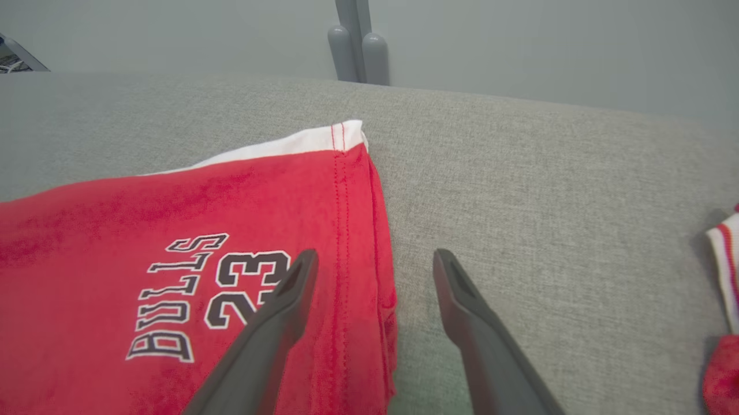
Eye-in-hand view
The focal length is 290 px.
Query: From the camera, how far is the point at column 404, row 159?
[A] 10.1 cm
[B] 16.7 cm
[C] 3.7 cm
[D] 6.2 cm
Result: B
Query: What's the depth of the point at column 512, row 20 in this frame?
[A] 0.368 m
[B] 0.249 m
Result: A
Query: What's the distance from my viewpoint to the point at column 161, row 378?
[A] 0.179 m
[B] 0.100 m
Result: B
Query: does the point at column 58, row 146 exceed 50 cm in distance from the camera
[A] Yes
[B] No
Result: B
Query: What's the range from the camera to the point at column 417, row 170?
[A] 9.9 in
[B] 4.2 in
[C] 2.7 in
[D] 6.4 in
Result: D
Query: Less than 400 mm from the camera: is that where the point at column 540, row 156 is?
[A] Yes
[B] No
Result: A
